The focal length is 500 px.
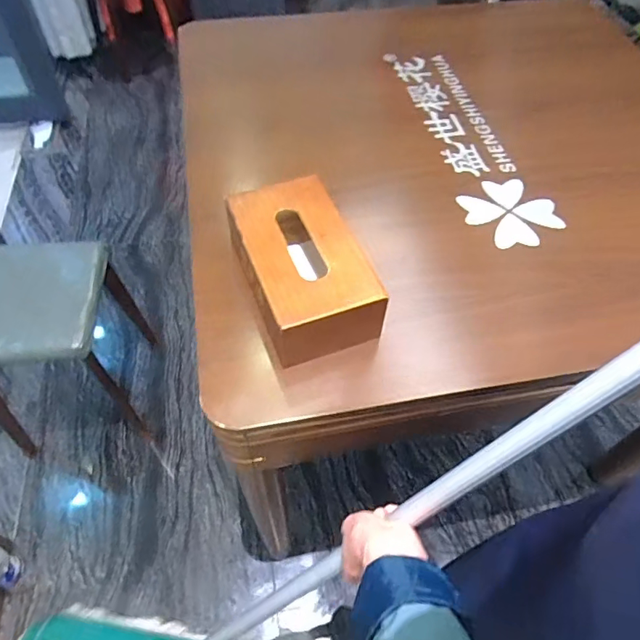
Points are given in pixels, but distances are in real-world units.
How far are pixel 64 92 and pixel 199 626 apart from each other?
6.652 feet

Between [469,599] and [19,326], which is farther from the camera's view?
[19,326]

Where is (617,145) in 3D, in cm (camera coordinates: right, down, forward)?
(50.4, -29.6, 84.5)

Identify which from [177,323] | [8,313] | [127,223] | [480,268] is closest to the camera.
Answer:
[480,268]

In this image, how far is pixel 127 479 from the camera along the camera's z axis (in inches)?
49.58

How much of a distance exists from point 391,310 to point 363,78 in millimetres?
681

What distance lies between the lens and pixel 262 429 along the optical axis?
551 millimetres

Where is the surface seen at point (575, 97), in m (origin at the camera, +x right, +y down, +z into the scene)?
(0.465, -0.405, 0.909)

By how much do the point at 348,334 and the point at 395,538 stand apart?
23.4 cm

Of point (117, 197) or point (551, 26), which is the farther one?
point (117, 197)

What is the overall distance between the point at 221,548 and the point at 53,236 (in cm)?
118.7

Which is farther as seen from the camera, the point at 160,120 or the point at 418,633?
the point at 160,120

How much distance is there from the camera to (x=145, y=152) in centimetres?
202.2

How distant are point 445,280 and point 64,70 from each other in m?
2.13

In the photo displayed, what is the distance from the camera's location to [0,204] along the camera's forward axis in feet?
6.60

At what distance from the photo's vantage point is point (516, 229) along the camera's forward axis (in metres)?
0.72

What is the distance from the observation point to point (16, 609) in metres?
1.10

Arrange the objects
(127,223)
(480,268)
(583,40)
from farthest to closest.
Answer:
(127,223) > (583,40) > (480,268)

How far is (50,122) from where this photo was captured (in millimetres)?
1988

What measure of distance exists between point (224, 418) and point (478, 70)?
87.2cm

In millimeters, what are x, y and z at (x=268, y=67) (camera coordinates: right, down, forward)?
(-114, -558, 1100)

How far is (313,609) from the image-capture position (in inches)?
43.77

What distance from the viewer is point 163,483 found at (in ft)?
4.10
